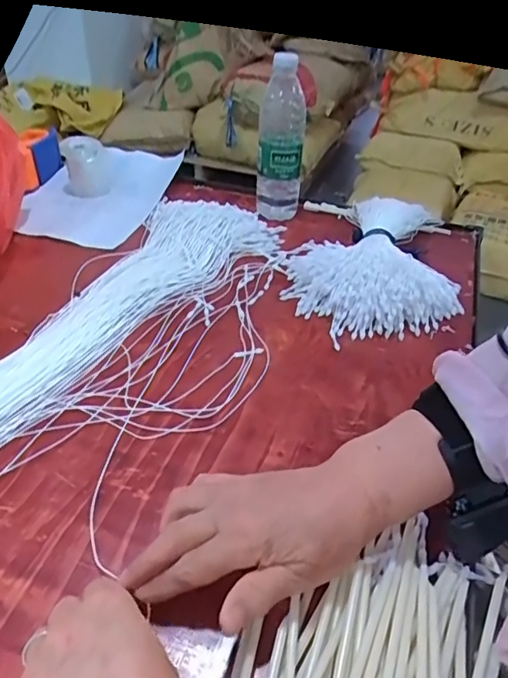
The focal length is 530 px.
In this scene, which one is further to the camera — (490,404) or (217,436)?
(217,436)

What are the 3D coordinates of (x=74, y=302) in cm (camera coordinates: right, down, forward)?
(-20.2, -4.1, 59.6)

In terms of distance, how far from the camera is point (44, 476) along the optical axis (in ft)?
1.381

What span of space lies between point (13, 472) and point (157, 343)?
7.57 inches

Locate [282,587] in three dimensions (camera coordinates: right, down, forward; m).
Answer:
(0.017, 0.147, 0.314)

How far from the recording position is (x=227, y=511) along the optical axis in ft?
1.075

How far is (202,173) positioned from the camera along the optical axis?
9.082 feet

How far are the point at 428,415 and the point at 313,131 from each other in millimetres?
2498

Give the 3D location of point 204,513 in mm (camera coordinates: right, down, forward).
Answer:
(-32, 112, 338)

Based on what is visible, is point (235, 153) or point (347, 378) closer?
point (347, 378)

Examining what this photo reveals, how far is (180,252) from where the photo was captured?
0.670 meters

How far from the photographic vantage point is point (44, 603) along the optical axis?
34.3 centimetres

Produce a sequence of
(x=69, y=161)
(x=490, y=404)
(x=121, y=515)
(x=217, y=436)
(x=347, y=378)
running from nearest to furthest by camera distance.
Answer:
(x=490, y=404) < (x=121, y=515) < (x=217, y=436) < (x=347, y=378) < (x=69, y=161)

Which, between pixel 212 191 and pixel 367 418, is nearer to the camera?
pixel 367 418

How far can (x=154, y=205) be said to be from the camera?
780 mm

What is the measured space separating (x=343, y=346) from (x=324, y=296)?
7.5 centimetres

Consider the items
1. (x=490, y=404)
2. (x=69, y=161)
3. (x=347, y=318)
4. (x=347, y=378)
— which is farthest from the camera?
(x=69, y=161)

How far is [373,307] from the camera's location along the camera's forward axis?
1.857 ft

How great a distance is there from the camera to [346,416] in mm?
479

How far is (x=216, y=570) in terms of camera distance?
0.314 metres

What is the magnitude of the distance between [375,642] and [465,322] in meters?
0.396

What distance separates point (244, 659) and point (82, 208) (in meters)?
0.702

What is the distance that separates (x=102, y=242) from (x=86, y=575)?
49.5 centimetres
